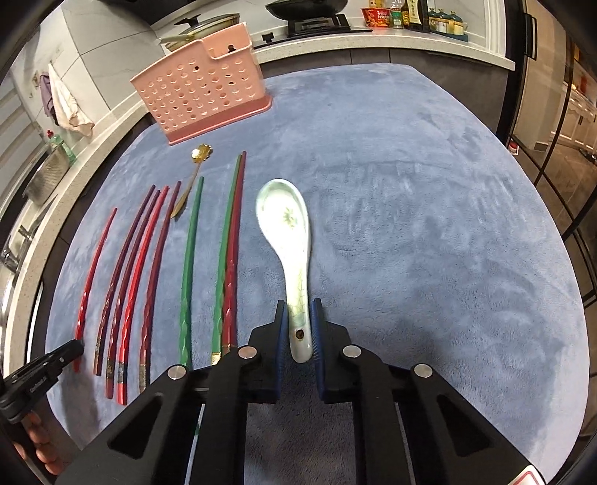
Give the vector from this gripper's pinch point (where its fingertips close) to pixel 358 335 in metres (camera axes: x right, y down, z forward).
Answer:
(0.032, 0.011, -0.009)

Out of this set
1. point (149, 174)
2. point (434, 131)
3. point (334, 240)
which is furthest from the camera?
point (149, 174)

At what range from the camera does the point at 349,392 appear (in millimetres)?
65

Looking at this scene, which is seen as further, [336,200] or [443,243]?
[336,200]

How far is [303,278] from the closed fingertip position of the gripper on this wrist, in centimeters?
2.2

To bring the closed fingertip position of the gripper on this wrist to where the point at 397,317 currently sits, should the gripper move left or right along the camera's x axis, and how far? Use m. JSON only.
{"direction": "right", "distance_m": 0.054}

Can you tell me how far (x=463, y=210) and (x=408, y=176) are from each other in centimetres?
5.5

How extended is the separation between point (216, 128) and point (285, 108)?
110mm

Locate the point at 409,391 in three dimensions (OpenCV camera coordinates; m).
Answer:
(0.038, 0.048, 0.062)

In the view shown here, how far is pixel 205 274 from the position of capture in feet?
0.546

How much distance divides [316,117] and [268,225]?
17.7 centimetres

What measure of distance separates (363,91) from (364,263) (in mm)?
282

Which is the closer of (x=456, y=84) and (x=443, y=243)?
(x=443, y=243)

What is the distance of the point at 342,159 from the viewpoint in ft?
0.646

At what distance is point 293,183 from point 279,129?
4.25 inches

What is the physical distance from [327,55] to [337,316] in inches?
27.01

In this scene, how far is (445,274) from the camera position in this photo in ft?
0.407

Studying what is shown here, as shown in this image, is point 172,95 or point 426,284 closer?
point 426,284

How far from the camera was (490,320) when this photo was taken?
10.1 centimetres

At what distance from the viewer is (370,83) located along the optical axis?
0.289 metres

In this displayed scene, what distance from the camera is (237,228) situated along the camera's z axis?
17.9 cm

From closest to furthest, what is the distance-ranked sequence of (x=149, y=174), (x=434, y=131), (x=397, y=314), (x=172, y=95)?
(x=397, y=314) → (x=434, y=131) → (x=172, y=95) → (x=149, y=174)

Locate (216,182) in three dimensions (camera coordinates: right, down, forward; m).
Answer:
(-0.087, -0.071, 0.223)

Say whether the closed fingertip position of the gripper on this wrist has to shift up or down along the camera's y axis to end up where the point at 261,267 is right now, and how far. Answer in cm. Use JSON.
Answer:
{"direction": "up", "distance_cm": 2.5}

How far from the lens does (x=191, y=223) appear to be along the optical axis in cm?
19.3

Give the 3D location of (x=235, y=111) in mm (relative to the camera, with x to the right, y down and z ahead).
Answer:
(-95, -206, 288)

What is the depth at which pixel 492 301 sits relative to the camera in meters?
0.106
